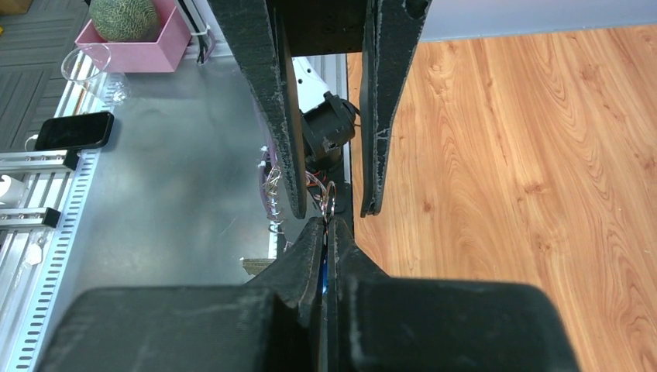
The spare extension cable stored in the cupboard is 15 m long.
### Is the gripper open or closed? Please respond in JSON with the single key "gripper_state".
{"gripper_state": "open"}

### how far away is the pink box located at 143,58 from the camera in this shot
(in centimeters) Just the number.
64.4

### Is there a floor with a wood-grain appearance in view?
Yes, there is.

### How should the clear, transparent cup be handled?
Gently, with light grip force.

### Give me the depth of the phone located at 73,130. (in centimeters) Just the number.
63.1

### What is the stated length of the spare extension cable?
The spare extension cable is stated to be 15 m long.

